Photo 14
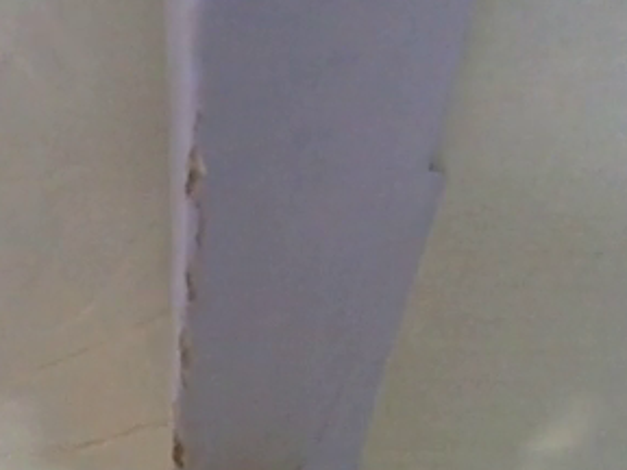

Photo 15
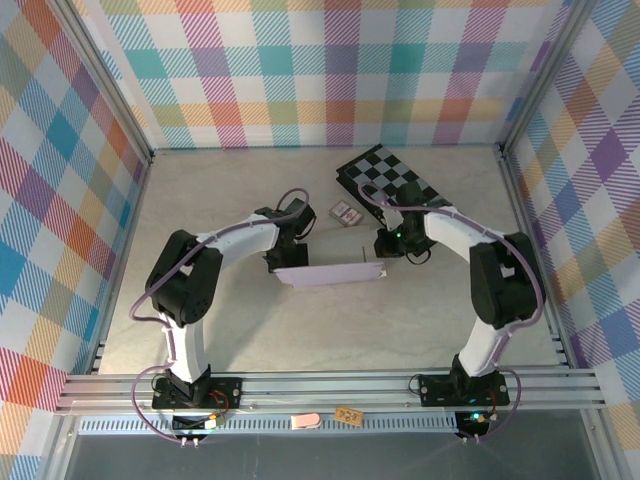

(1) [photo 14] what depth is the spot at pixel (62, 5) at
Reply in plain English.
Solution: 8 cm.
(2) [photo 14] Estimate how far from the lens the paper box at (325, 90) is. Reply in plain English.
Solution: Estimated at 9 cm.
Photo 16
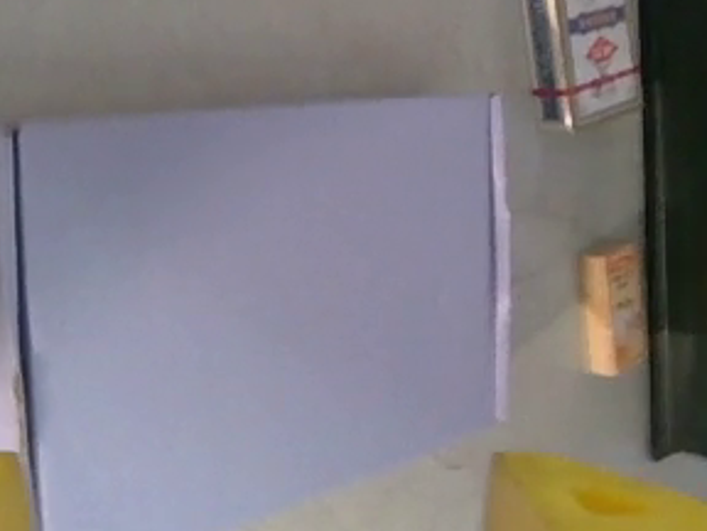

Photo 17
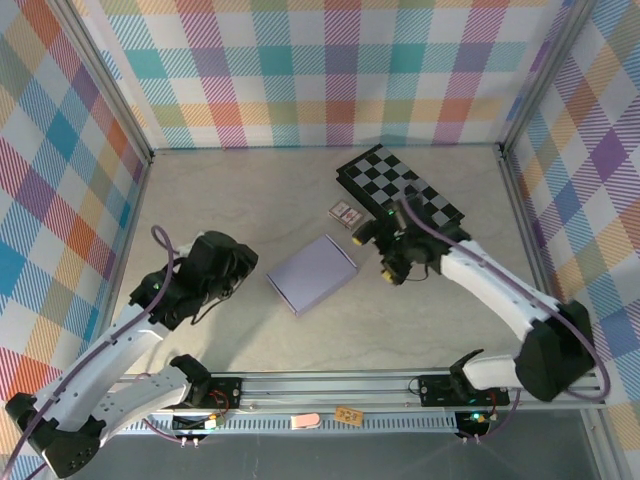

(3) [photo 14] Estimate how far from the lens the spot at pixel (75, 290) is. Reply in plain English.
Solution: The spot at pixel (75, 290) sits about 9 cm away.
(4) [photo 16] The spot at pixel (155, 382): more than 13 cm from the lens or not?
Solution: Yes.
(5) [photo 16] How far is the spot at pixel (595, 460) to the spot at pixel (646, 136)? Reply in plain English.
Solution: ~16 cm
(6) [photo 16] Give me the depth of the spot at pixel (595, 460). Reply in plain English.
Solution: 51 cm.
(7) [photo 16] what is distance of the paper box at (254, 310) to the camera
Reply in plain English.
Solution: Maybe 31 cm.
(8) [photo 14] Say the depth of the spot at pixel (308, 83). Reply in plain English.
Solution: The camera is 8 cm from the spot at pixel (308, 83).
